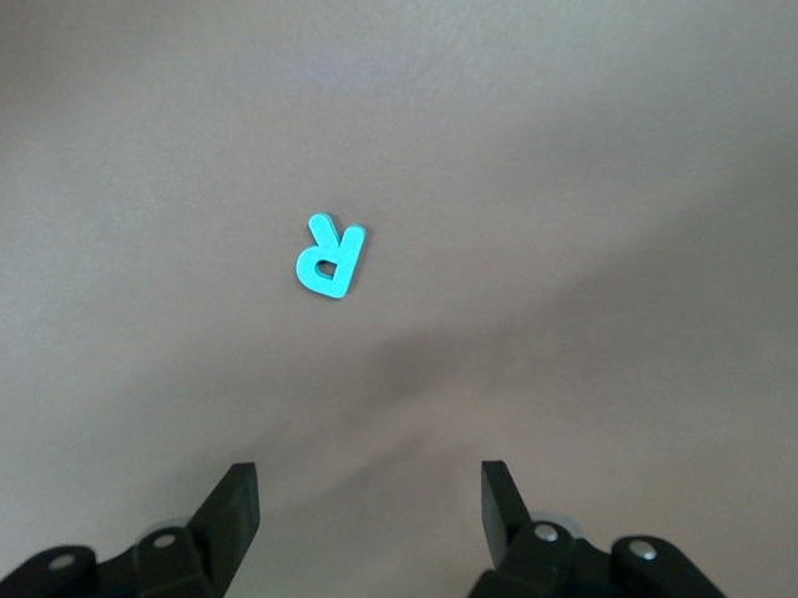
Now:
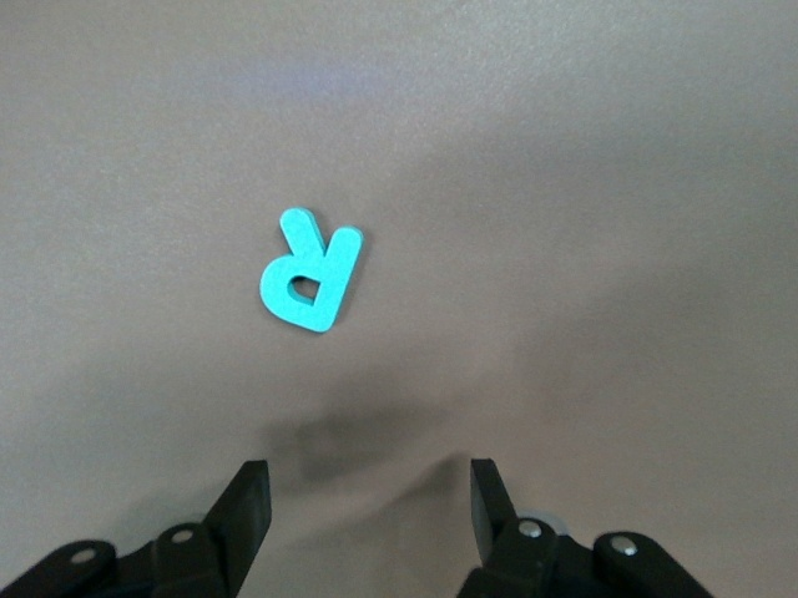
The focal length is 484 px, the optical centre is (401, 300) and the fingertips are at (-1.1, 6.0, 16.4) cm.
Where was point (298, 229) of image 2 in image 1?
[321, 228]
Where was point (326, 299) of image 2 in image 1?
[341, 275]
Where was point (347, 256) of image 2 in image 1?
[354, 246]
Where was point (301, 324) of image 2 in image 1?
[324, 293]
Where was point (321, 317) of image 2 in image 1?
[337, 287]
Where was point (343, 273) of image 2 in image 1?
[352, 257]
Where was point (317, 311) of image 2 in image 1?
[335, 284]
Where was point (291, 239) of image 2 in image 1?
[316, 235]
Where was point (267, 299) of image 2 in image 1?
[301, 276]
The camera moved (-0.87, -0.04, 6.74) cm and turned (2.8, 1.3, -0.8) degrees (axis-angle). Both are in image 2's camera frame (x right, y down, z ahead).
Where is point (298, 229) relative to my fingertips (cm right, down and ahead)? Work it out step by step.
Match in image 1: (321, 228)
Lens distortion: small
Without the rotation = (321, 228) rotated by (-2.8, -1.3, 0.8) degrees = (311, 251)
Shift in y = 251 − 229 = 22 px
Pixels from centre = 251 − 300 = -49 px
Depth = (focal length × move down − pixels from centre × move ahead) ÷ shift = (484 × (-0.04) − (-49) × 6.74) ÷ 22 = (-19.36 − (-330.26)) ÷ 22 = 310.9 ÷ 22 = 14.1 cm
Right of the camera = (x − centre x) × depth ÷ focal length = (298 − 401) × 14.1 ÷ 484 = -3.0 cm
Down from the camera = (y − centre y) × depth ÷ focal length = (229 − 300) × 14.1 ÷ 484 = -2.1 cm
From the fingertips = (right, down, depth) − fingertips = (-3.0, -2.1, 14.1) − (-1.1, 6.0, 16.4) = (-1.9, -8.1, -2.3) cm
Would the fingertips close on that exact spot? no
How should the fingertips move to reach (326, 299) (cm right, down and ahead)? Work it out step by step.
Match in image 1: (341, 275)
Lens distortion: small
Without the rotation = (341, 275) rotated by (-2.8, -1.3, 0.8) degrees = (330, 298)
Shift in x = 330 − 326 = 4 px, too small to triangulate
Depth ≈ 15.0 cm
Right of the camera = (x − centre x) × depth ÷ focal length = (326 − 401) × 15.0 ÷ 484 = -2.3 cm
Down from the camera = (y − centre y) × depth ÷ focal length = (299 − 300) × 15.0 ÷ 484 = 0.0 cm
From the fingertips = (right, down, depth) − fingertips = (-2.3, 0.0, 15.0) − (-1.1, 6.0, 16.4) = (-1.2, -6.0, -1.4) cm
Would the fingertips close on that exact spot? no
